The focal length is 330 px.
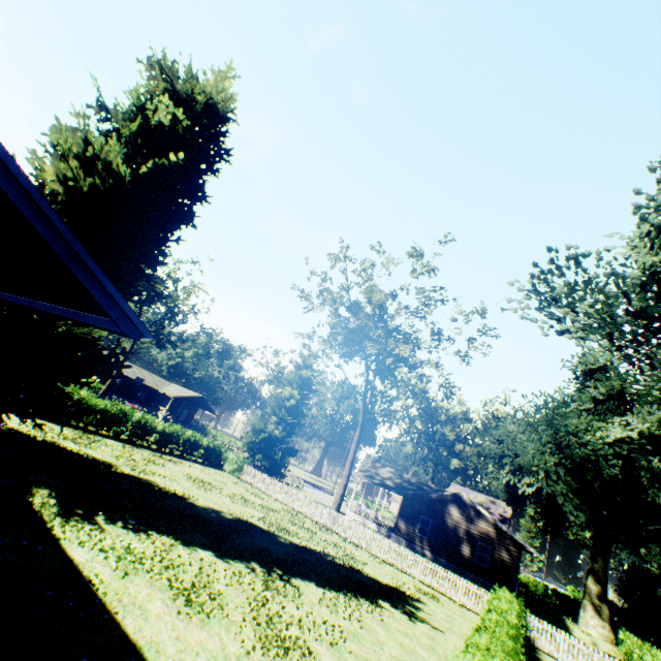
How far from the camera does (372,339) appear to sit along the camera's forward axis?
1170 inches

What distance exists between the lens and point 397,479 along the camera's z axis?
1407 inches

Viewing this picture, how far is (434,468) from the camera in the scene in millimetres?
50688

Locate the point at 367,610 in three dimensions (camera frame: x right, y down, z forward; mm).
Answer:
(1346, 10294, 12133)

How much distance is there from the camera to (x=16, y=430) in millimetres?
15039

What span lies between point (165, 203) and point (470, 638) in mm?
19224

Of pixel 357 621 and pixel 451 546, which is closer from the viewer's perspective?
pixel 357 621

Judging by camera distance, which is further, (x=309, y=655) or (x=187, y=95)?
(x=187, y=95)

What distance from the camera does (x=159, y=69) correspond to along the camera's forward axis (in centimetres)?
1577

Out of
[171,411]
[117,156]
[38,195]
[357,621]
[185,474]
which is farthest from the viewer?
[171,411]

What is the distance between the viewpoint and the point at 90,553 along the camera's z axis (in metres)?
8.02

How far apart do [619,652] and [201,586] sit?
35758 mm

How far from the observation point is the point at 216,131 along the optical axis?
55.5 ft

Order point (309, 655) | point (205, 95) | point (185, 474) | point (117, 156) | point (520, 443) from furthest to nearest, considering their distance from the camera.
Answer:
point (520, 443), point (185, 474), point (205, 95), point (117, 156), point (309, 655)

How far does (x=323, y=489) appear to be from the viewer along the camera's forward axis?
224 feet

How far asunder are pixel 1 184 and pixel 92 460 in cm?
1710

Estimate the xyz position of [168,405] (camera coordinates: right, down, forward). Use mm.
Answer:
(-28167, 13049, 57594)

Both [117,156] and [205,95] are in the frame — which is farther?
[205,95]

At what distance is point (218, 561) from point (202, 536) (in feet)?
6.28

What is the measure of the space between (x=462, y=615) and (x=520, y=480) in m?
19.8

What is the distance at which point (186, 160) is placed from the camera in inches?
646

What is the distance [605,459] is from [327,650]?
2909 cm

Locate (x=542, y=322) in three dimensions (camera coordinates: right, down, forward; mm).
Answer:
(9061, -331, 14109)
